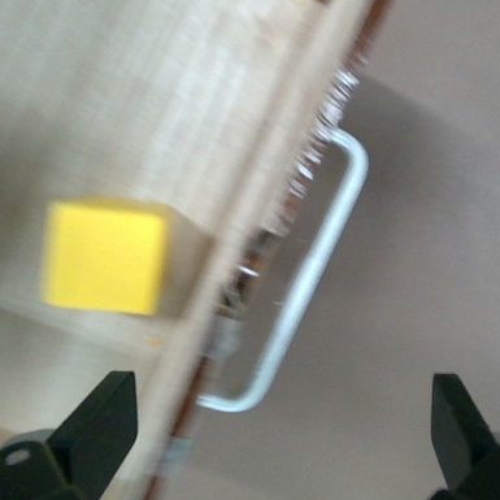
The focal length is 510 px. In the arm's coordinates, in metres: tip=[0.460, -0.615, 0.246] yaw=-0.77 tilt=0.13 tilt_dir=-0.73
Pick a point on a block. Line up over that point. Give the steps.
Block: pixel (107, 257)
Spot straight below the gripper: (264, 260)
Error right in the picture ≈ -0.078 m
Error up in the picture ≈ 0.034 m
Picture right, in the arm's axes = (cos(yaw), sin(yaw)) = (cos(-0.77), sin(-0.77)) = (0.718, -0.696)
Picture up, in the arm's axes = (-sin(yaw), cos(yaw)) = (0.696, 0.718)
Move = error right × picture right + error up × picture up = -0.078 × (0.718, -0.696) + 0.034 × (0.696, 0.718) = (-0.032, 0.079) m
New position = tip + move = (0.460, -0.615) + (-0.032, 0.079) = (0.428, -0.536) m
Distance to move = √((-0.032)² + 0.079²) = 0.085 m
Lined up before the move (within 0.02 m)? 0.085 ≥ 0.02, so no
